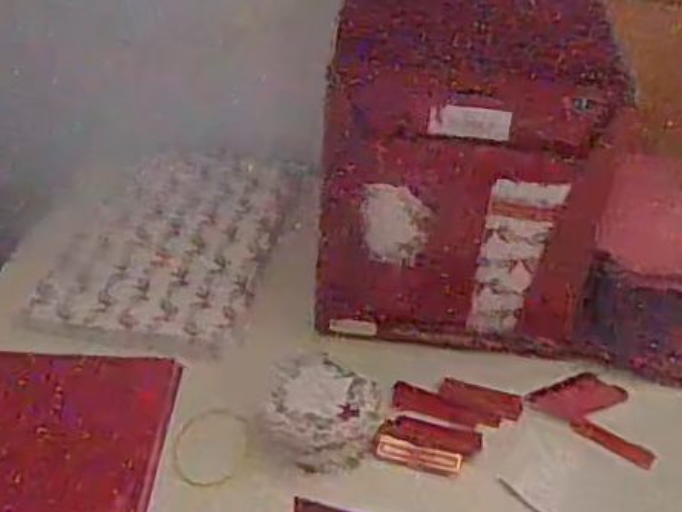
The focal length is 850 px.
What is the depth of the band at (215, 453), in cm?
61.1
